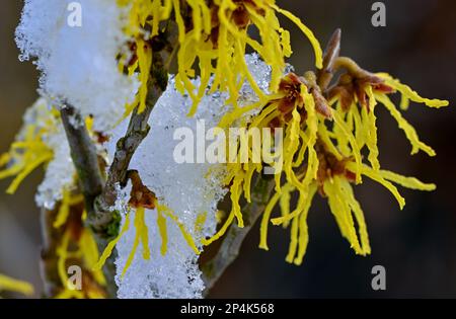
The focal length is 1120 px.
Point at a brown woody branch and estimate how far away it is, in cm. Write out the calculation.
Location: (122, 155)
Endpoints: (107, 291), (170, 23)
Size in pixels = sqrt((170 - 107)^2 + (291 - 23)^2) = 275 px
Real size ≈ 4.9 cm
Distance from the camera = focal length * real size / size in pixels = 1120 * 4.9 / 275 = 20.0 cm
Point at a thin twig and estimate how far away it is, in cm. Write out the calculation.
Location: (238, 232)
Endpoints: (204, 294), (271, 176)
Size in pixels = sqrt((271 - 204)^2 + (294 - 176)^2) = 136 px
Real size ≈ 2.6 cm
Distance from the camera = focal length * real size / size in pixels = 1120 * 2.6 / 136 = 21.4 cm
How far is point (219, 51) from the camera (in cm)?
17.4
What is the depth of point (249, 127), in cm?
18.8
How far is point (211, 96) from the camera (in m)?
0.194
